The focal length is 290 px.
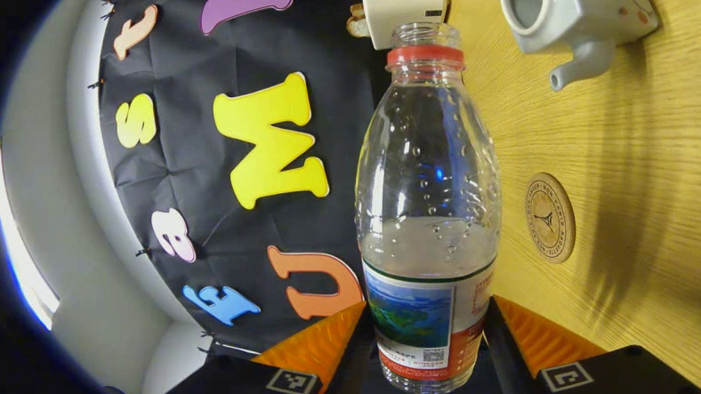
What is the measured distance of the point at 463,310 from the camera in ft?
0.31

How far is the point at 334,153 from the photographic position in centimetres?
63.5

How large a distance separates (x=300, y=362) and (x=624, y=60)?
232mm

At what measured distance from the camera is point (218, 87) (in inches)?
26.16

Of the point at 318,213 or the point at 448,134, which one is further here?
the point at 318,213

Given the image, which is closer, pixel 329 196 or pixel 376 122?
pixel 376 122

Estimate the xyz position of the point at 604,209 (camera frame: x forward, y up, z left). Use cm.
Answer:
(13.9, -1.3, -17.3)

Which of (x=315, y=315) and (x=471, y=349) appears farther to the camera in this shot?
(x=315, y=315)

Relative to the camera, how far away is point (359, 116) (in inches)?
23.53

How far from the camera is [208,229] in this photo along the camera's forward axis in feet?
2.69

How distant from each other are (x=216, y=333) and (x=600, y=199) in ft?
4.65

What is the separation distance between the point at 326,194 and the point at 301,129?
0.18 m

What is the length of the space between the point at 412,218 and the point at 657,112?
14.5 cm

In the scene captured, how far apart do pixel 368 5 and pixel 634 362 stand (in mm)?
508

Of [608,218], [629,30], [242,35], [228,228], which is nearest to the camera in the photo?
[629,30]

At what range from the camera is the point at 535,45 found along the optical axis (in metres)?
0.09

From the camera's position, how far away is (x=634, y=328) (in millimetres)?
98

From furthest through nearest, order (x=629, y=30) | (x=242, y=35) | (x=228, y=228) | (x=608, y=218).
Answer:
(x=228, y=228) → (x=242, y=35) → (x=608, y=218) → (x=629, y=30)

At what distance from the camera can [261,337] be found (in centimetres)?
96.1

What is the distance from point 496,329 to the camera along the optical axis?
0.10m

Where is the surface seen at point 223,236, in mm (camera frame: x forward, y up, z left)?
(814, -135, 400)

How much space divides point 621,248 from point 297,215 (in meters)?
0.67

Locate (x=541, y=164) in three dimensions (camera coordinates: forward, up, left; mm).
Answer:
(228, 35, -182)
